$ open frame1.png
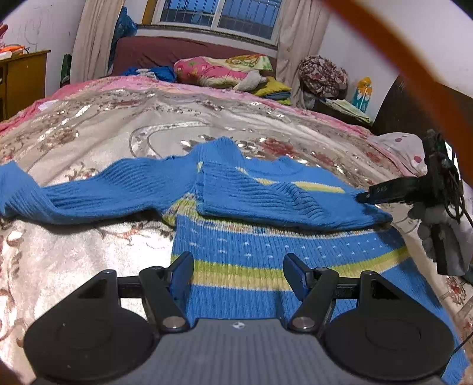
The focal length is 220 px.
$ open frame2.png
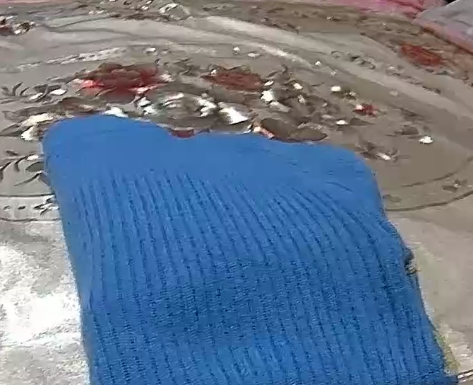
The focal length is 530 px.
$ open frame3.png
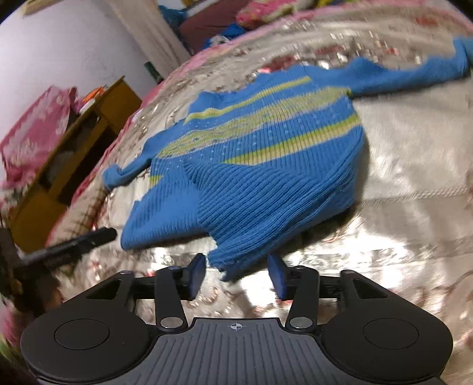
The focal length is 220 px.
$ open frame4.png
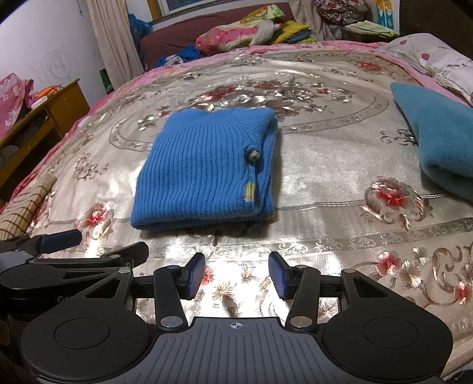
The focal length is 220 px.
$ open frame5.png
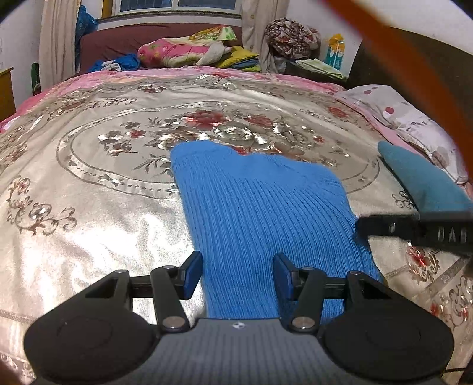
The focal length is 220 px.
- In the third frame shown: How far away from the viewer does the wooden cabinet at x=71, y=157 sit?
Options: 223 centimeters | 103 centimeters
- 103 centimeters
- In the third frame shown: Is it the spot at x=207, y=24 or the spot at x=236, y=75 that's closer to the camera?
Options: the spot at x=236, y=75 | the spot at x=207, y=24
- the spot at x=236, y=75
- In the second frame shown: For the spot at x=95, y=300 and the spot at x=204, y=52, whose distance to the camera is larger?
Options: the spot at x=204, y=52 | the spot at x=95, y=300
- the spot at x=204, y=52
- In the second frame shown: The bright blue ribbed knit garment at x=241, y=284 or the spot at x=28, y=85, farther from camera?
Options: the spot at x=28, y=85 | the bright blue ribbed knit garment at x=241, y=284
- the spot at x=28, y=85
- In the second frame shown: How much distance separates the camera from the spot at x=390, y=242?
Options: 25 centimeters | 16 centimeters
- 25 centimeters
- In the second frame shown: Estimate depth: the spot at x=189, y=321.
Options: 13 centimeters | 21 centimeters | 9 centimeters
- 21 centimeters
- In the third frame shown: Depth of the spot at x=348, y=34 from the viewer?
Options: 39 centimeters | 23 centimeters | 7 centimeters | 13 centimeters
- 39 centimeters
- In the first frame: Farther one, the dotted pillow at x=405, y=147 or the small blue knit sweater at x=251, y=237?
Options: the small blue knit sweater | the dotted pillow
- the dotted pillow
